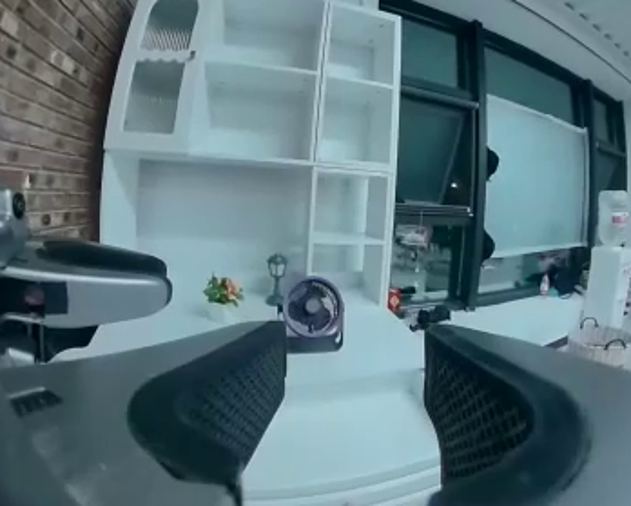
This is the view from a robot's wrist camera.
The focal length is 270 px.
- What's the camera's distance to the drawer near (334,447), in centimeters? Digits only.
= 56.7
- How far do you reckon the drawer near (334,447) is from the spot at pixel (497,77), in centimeters? Digits only.
= 251.6
- What's the distance from my viewpoint to the spot at pixel (497,77), in centimeters? Digits only.
= 160.1
- the spot at pixel (470,71) vs the spot at pixel (118,316), which is further away
= spot at pixel (470,71)
- Determine the distance from the spot at pixel (470,71) to the spot at pixel (254,169). I need it in centimeters. Digits only.
= 172.8
- Depth to the spot at pixel (254,169), please. I need it in centimeters. Digits only.
= 112.9
